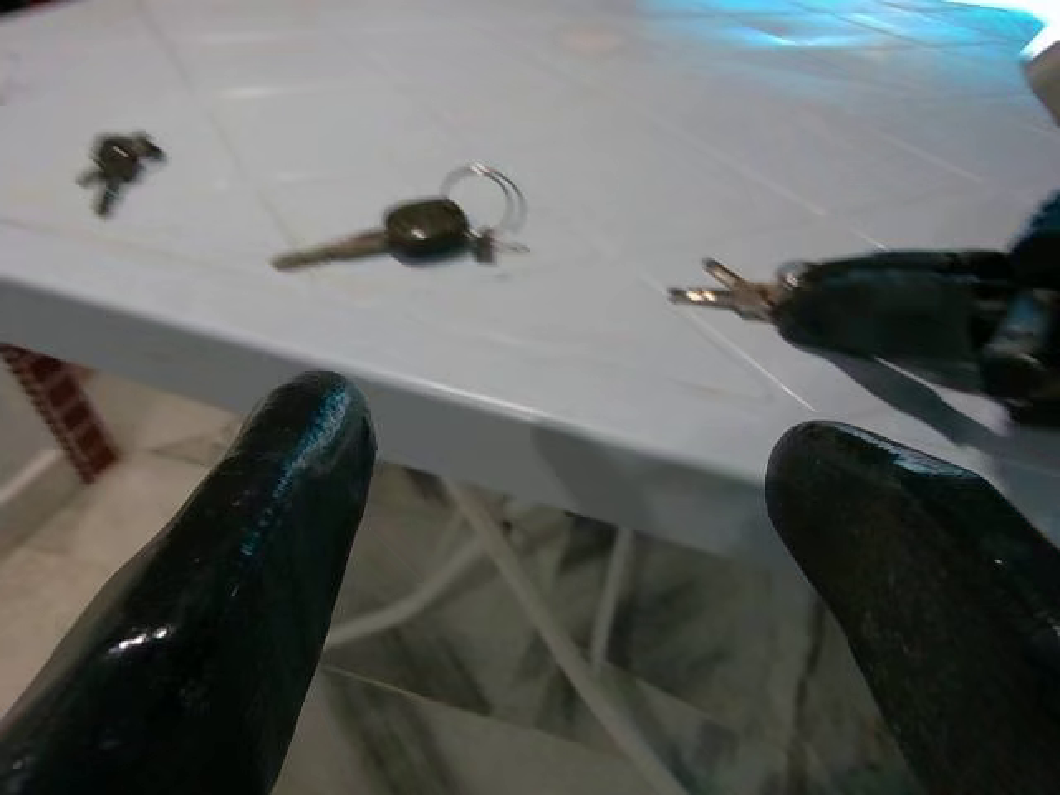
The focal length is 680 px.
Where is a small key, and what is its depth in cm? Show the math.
Location: (421, 231)
Edge pixels: (273, 263), (467, 220)
Size in the image = sqrt((467 - 273)^2 + (263 - 220)^2) = 199 px
Real size ≈ 7.7 cm
Distance from the camera = focal length * real size / size in the image = 680 * 7.7 / 199 = 26.3 cm
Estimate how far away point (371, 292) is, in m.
0.25
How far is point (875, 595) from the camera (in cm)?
7.9
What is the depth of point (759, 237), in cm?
28.9
